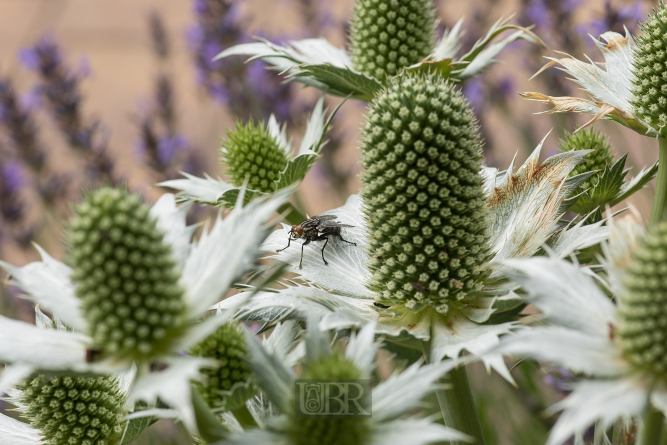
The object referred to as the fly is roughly 1.4 centimeters long.
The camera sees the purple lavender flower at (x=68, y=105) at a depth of 27.4 centimeters.
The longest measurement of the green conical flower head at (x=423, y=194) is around 3.6 centimeters.
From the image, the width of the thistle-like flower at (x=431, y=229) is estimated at 5.9 centimeters.
